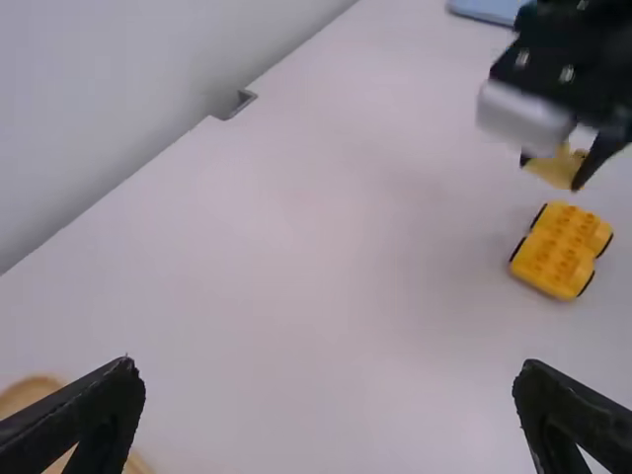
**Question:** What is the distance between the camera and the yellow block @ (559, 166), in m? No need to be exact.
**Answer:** Somewhere near 0.26 m.

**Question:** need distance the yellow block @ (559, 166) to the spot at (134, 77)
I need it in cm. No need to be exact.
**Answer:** About 43 cm.

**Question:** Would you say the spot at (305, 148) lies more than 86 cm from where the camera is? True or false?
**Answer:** False.

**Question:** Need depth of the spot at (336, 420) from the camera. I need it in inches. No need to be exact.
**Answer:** Somewhere near 11 in.

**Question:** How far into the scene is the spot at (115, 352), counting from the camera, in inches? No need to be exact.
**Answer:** The spot at (115, 352) sits about 13 in away.

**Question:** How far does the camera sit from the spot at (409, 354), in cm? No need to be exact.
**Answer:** 31 cm from the camera.

